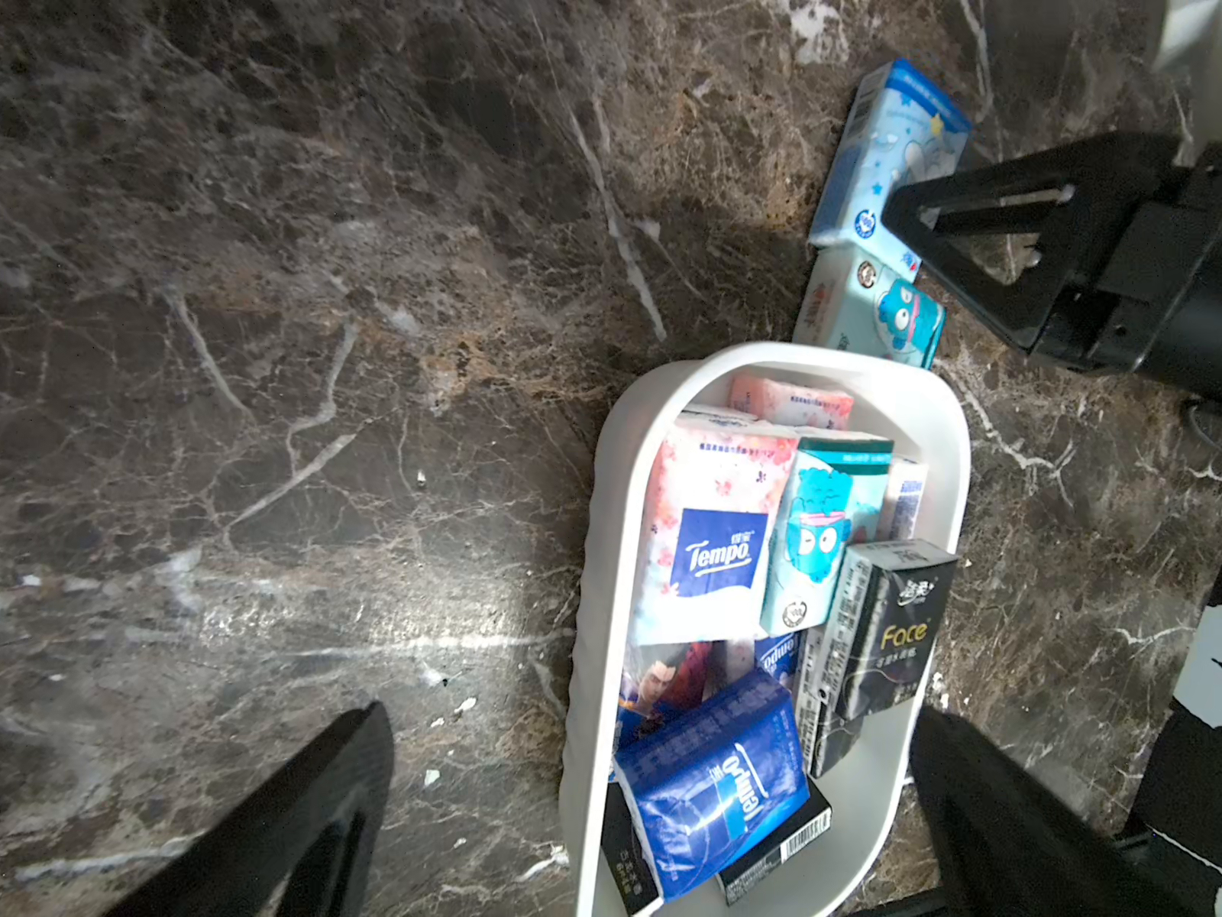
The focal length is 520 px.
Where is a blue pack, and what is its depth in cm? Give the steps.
Location: (713, 781)
Opposite edges: (638, 831), (797, 734)
Size in the image = sqrt((797 - 638)**2 + (831 - 734)**2) = 186 px
Real size ~ 7.0 cm
Distance = focal length * real size / size in the image = 520 * 7.0 / 186 = 19.6 cm
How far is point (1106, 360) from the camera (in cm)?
17.9
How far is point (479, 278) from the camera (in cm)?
18.2
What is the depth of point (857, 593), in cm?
19.6
